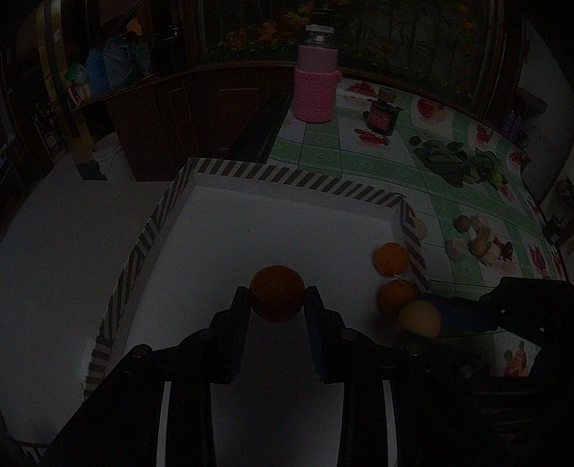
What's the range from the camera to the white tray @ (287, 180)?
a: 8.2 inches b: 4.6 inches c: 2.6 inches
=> a
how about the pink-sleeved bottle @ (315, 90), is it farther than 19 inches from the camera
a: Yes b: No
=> b
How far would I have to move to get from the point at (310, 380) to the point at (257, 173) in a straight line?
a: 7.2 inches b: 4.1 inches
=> a
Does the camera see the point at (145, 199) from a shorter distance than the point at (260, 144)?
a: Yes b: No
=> b
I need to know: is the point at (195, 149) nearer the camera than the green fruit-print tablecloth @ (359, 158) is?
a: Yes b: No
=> b
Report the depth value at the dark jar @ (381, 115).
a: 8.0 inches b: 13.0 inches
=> b
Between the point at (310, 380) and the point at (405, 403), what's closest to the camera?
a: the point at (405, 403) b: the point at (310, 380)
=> a
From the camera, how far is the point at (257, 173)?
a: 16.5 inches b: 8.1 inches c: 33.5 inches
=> b
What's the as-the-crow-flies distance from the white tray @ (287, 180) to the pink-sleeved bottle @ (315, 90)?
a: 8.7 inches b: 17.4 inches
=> a
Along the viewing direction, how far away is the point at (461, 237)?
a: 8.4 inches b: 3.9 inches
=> a
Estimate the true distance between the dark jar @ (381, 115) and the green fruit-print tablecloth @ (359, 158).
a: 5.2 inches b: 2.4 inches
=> a
